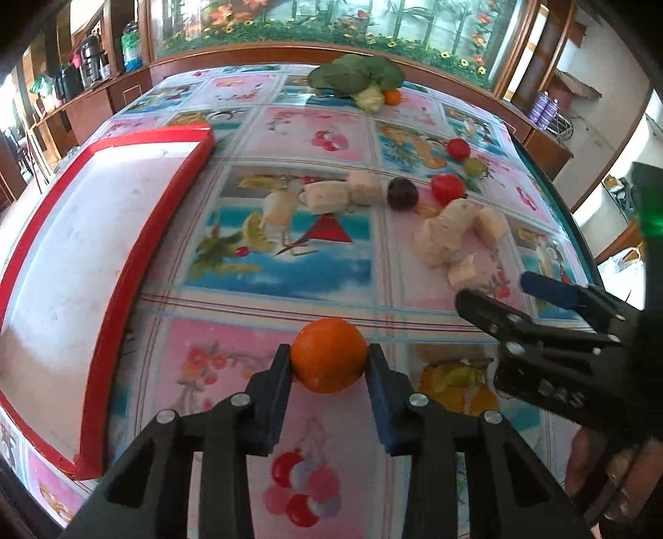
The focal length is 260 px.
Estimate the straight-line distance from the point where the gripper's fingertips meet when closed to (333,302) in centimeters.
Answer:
3.4

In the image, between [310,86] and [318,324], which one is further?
[310,86]

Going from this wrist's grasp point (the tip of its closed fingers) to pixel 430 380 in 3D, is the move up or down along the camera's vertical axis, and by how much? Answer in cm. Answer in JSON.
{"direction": "down", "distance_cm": 2.2}

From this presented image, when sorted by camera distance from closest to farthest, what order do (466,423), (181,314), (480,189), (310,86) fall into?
(466,423), (181,314), (480,189), (310,86)

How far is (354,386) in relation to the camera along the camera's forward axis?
131 millimetres

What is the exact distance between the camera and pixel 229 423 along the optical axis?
2.59 inches

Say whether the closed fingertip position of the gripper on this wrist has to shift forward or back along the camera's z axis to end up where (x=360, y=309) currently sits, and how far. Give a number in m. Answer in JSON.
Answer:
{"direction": "forward", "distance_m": 0.023}

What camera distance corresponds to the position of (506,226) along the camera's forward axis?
0.589 ft

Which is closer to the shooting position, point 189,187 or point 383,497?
point 383,497

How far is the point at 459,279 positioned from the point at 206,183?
0.711 feet

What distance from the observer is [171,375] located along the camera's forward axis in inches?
4.63

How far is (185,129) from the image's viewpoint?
0.186 m

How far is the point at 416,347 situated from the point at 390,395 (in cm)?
7.3

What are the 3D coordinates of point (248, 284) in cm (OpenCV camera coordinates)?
(-4.9, -0.1, 15.2)

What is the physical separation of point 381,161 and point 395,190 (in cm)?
7.2

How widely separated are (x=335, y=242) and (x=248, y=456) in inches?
5.68

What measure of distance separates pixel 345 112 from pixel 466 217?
0.227 metres

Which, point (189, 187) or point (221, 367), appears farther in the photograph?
point (189, 187)

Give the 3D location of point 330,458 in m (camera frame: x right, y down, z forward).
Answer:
(0.001, 0.089, 0.110)

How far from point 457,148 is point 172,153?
329mm

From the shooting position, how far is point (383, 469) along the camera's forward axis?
109 millimetres

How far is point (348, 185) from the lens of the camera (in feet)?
0.602

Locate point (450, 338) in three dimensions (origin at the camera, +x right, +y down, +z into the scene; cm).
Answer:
(8.0, 3.5, 15.2)

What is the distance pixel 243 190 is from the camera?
0.189m

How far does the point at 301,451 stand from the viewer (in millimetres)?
110

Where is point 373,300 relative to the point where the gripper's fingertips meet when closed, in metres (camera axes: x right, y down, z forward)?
(0.029, -0.025, 0.027)

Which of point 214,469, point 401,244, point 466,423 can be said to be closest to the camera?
point 214,469
